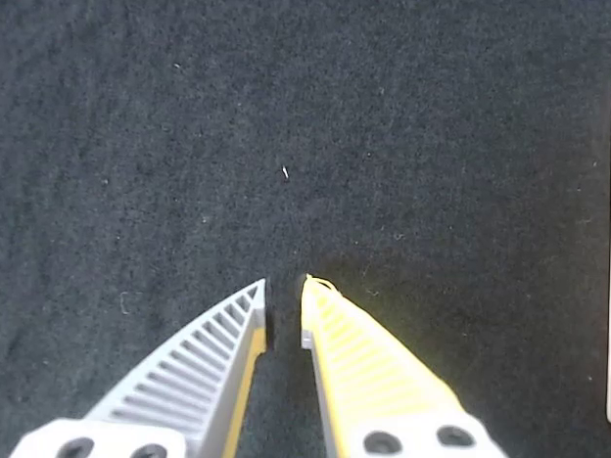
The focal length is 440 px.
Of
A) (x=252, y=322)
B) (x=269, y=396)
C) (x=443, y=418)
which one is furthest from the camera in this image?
(x=269, y=396)

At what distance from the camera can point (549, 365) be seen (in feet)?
0.504

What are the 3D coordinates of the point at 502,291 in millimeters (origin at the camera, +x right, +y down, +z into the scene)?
(68, 21, 156)

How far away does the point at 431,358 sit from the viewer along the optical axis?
0.153m

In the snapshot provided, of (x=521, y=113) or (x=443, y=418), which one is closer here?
(x=443, y=418)

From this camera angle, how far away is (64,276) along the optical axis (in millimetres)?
153

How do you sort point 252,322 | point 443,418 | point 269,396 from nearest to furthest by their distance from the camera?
point 443,418 → point 252,322 → point 269,396

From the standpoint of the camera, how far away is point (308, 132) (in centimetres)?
16.0

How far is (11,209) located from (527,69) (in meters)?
0.192

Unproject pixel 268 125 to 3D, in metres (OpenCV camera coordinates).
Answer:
(-0.013, -0.037, 0.160)

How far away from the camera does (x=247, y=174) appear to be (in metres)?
0.158

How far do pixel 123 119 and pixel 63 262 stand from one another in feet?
0.180

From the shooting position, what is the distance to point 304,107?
161 mm

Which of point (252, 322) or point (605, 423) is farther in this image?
point (605, 423)

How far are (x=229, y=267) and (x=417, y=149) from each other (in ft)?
0.259

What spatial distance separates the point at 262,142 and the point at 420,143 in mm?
57

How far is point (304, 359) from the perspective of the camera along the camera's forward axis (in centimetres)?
15.1

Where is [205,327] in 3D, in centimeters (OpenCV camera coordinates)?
(-2.5, 2.5, 11.2)

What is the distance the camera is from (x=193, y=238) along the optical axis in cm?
15.5

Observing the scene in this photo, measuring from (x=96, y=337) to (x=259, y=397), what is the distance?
59 millimetres

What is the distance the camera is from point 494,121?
162 mm

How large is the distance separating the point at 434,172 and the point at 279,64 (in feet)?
0.225
